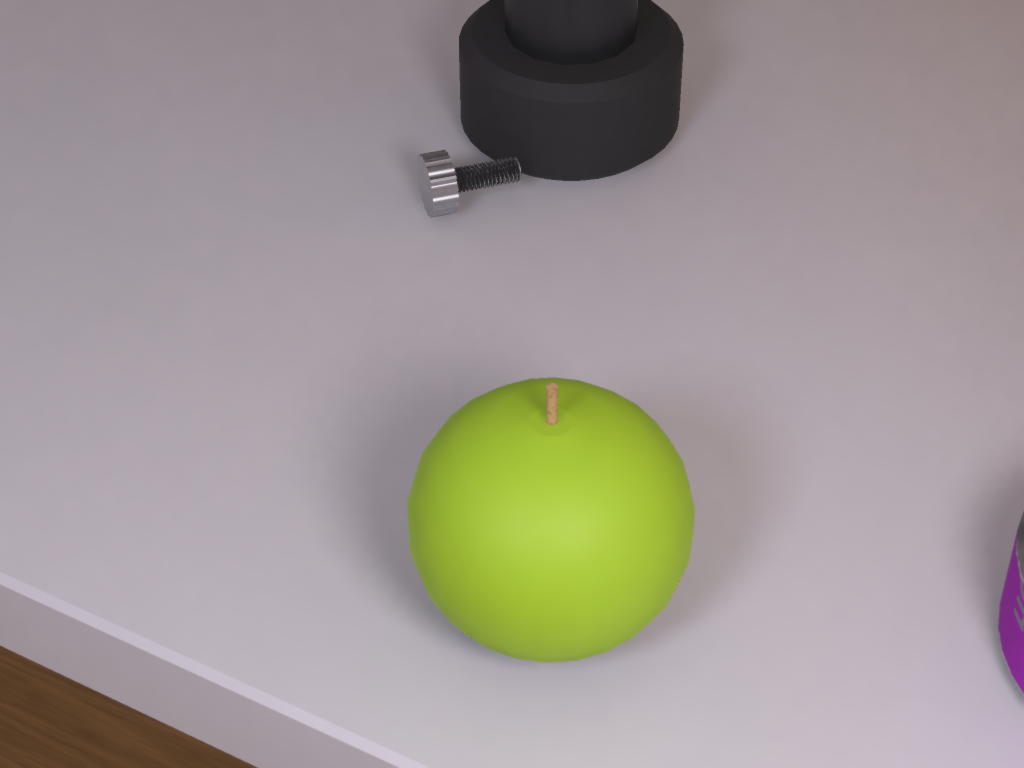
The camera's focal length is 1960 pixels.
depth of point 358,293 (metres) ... 0.562
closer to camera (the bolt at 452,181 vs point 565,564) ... point 565,564
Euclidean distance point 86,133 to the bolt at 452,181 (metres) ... 0.128
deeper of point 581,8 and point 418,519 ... point 581,8
